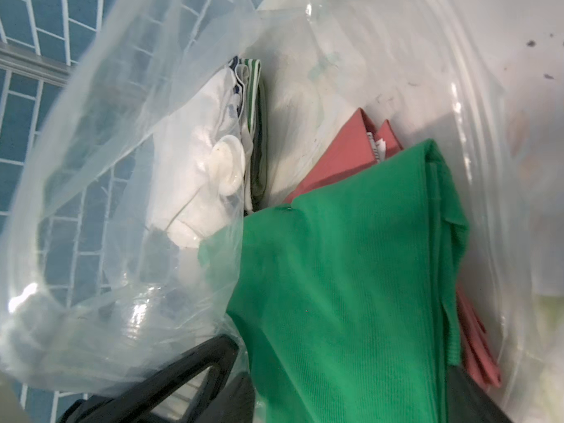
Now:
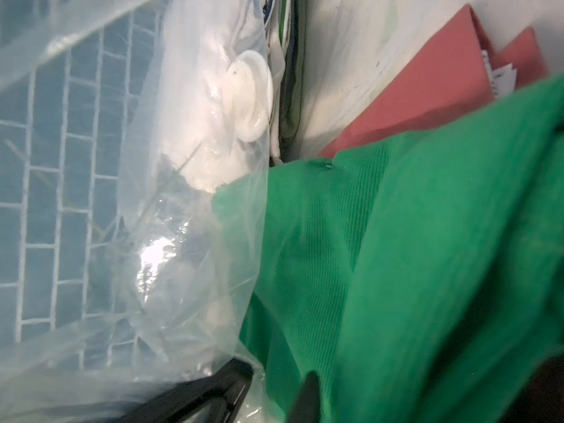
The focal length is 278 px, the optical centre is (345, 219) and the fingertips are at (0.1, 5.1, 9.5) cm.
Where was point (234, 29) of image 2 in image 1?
[216, 125]
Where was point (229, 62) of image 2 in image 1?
[213, 146]
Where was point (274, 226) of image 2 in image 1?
[248, 252]
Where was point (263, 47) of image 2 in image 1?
[237, 134]
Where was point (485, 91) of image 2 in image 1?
[371, 155]
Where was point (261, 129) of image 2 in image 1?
[238, 184]
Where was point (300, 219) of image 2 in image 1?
[269, 244]
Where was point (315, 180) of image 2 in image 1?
[281, 217]
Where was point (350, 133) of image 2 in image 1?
[303, 185]
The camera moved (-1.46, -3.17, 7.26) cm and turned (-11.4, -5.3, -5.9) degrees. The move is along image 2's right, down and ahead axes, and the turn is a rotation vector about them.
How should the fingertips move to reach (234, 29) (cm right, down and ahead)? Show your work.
In image 1: (216, 125)
Lens distortion: small, but non-square pixels can throw off triangulation
Depth by eye ~ 18.3 cm
Right of the camera ~ -7.3 cm
Down from the camera ~ -11.7 cm
Offset = (right, down, depth) - fingertips = (-7.3, -11.7, 18.3) - (0.1, 5.1, 9.5) = (-7.4, -16.8, 8.8) cm
Between the fingers? no
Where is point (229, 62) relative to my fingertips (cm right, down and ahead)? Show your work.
In image 1: (213, 146)
Lens distortion: small
Corrected for the turn = (213, 146) rotated by (11.4, 5.3, 5.9) degrees = (246, 74)
Shift in x = 246 - 229 = 17 px
Pixels from centre = 246 - 345 = -99 px
Depth = (focal length * move right - pixels from centre * move ahead) / shift = (278 * (-1.46) - (-99) * 7.26) / 17 = (-405.88 - (-718.74)) / 17 = 312.86 / 17 = 18.4 cm
Right of the camera ~ -7.7 cm
Down from the camera ~ -9.7 cm
Offset = (right, down, depth) - fingertips = (-7.7, -9.7, 18.4) - (0.1, 5.1, 9.5) = (-7.8, -14.8, 8.9) cm
Between the fingers? no
